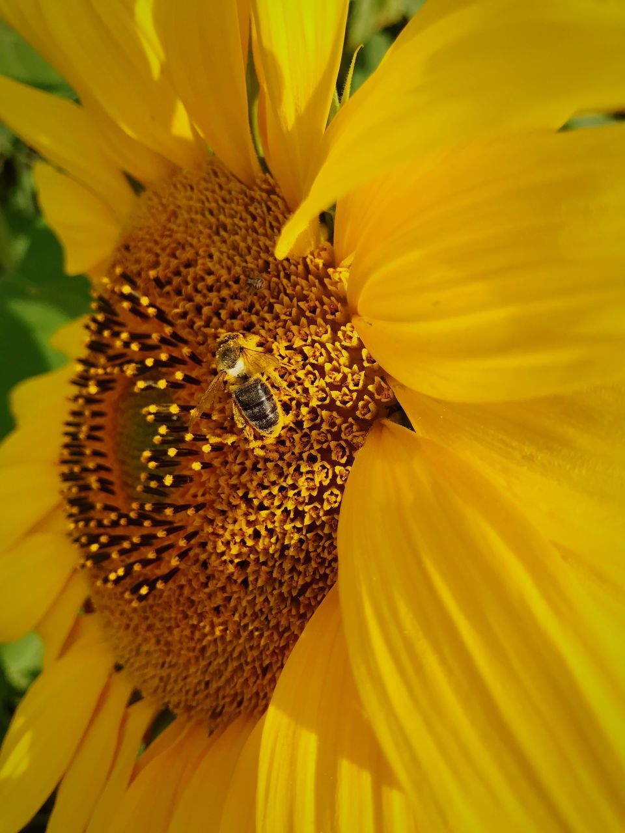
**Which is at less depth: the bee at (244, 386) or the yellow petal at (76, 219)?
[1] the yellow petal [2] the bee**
2

